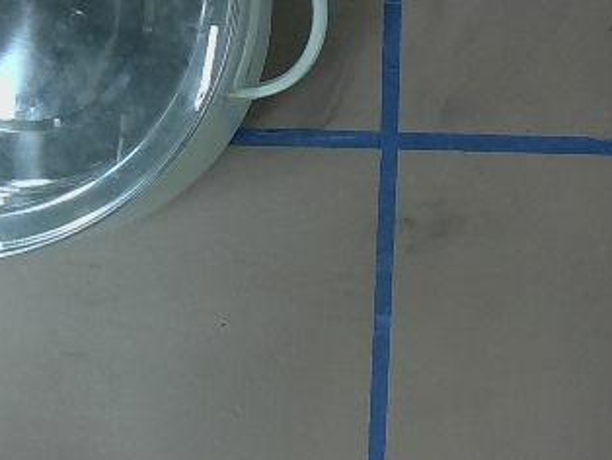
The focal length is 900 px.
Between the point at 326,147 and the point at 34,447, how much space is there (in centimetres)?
24.7

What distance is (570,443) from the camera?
527 mm

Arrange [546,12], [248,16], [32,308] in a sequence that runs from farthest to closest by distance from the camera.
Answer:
[32,308]
[546,12]
[248,16]

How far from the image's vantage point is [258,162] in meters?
0.516

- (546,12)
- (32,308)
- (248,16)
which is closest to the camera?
(248,16)

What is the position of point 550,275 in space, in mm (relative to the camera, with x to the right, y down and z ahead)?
(142, 27, 516)

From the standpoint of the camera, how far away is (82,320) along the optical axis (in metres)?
0.532

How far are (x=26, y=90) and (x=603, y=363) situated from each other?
13.77 inches

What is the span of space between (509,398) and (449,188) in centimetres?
13.0

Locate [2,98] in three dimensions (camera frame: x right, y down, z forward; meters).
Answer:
(-0.143, -0.062, 0.438)

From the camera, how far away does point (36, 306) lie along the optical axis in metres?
0.532

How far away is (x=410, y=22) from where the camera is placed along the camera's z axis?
50.3 cm

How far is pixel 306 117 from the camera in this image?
20.16 inches

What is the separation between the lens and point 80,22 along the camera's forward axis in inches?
17.21

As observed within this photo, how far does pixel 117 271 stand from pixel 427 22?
22.7 centimetres

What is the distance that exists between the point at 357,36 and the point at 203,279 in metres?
0.165

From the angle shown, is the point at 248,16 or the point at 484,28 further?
the point at 484,28

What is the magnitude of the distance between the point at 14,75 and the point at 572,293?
1.059 feet

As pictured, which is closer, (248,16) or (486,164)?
(248,16)

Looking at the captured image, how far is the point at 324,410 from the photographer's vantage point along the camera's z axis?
1.744 feet

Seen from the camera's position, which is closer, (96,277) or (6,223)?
(6,223)

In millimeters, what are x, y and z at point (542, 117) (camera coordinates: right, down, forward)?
(135, -64, 506)

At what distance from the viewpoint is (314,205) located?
51.8 centimetres
